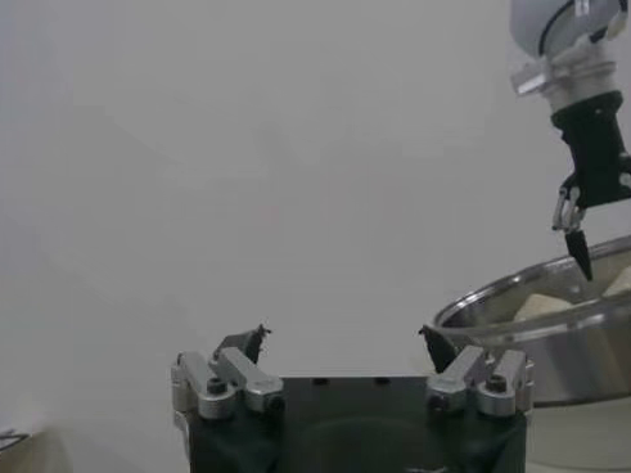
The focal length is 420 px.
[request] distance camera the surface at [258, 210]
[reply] 73.2 cm
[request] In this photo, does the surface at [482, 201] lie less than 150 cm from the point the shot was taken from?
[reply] yes
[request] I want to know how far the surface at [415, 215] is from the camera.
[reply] 73.8 cm
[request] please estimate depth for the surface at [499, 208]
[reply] 74.0 cm
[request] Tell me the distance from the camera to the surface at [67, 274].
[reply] 71.4 cm
